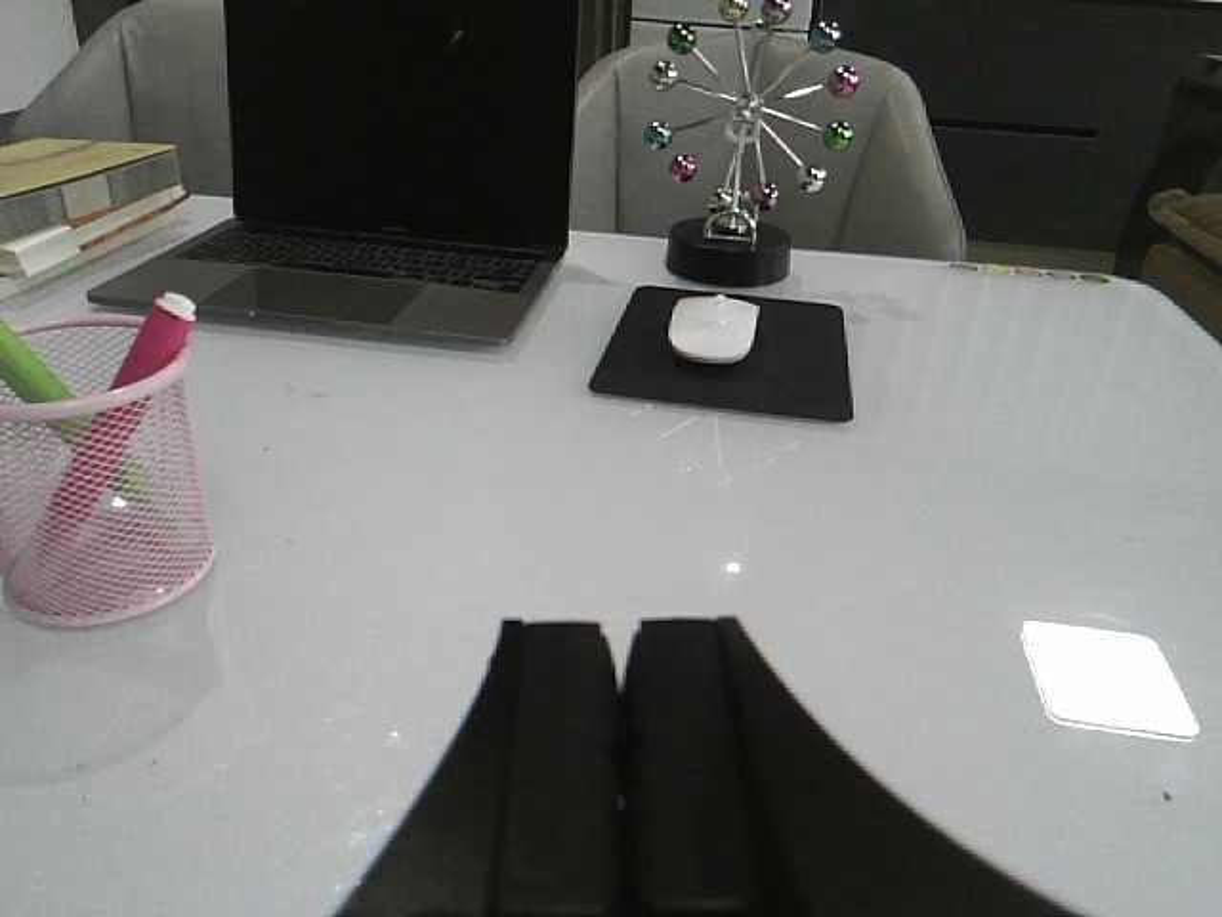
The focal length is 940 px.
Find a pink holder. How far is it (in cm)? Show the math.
Location: (104, 511)
Edges: (76, 320), (115, 619)
Span in the image = √((115 − 76)² + (619 − 320)²) = 302 px
True span ≈ 12.6 cm
Distance from the camera = focal length × true span ÷ span in the image = 940 × 12.6 ÷ 302 = 39.2 cm
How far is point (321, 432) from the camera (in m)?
0.522
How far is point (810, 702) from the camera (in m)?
0.357
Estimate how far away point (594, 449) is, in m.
0.519
